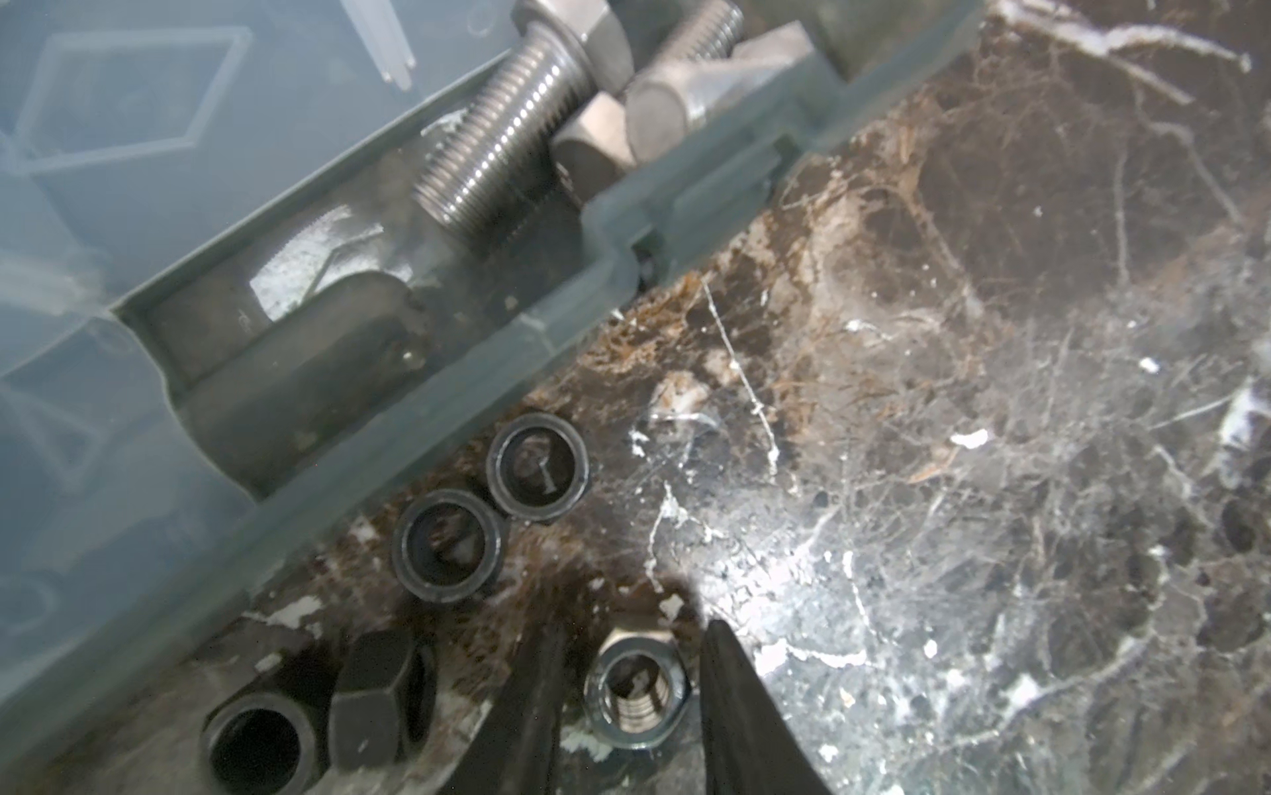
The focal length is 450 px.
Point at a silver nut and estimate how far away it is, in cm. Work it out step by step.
Pixel: (636, 691)
Edge pixels: (584, 687), (690, 692)
Size in pixels = √((690 - 584)² + (692 - 687)²) = 106 px
True size ≈ 2.3 cm
Distance = focal length × true size / size in pixels = 450 × 2.3 / 106 = 9.8 cm
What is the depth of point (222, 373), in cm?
9.3
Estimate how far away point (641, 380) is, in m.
0.105
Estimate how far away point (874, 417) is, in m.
0.111
